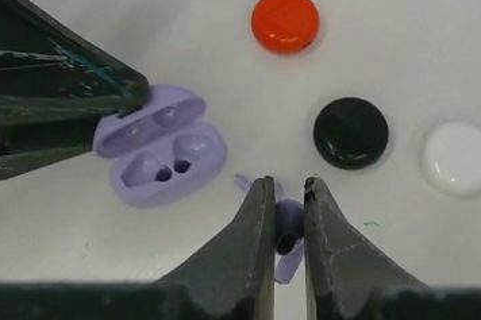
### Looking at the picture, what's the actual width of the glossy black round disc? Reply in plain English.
Around 1.9 in across.

